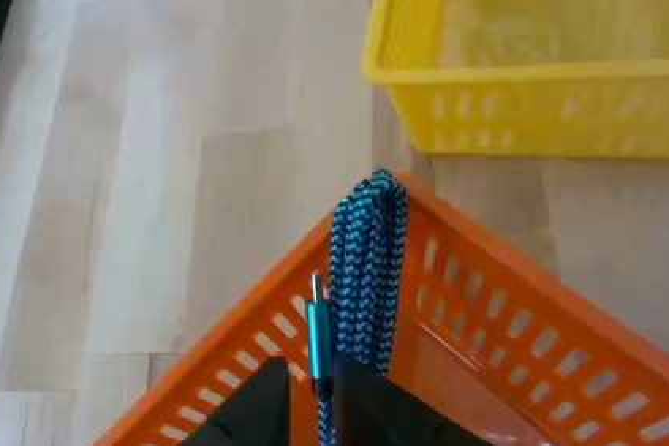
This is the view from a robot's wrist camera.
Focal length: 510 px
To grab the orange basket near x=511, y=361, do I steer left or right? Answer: right
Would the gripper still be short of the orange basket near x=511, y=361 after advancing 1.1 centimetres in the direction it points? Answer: Yep
